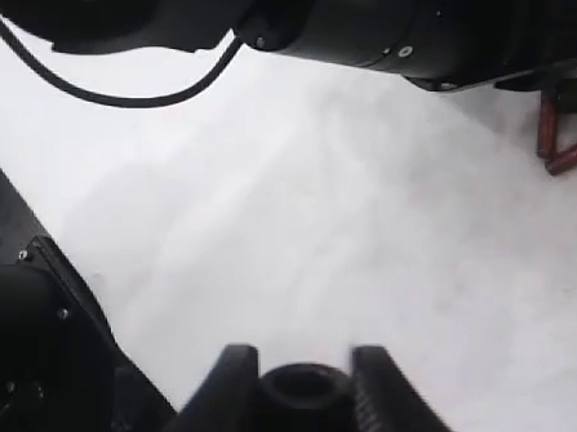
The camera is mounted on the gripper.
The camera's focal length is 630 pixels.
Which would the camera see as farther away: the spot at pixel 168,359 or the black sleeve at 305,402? the spot at pixel 168,359
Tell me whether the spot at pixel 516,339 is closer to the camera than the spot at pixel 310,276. yes
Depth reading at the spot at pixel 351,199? around 375 millimetres
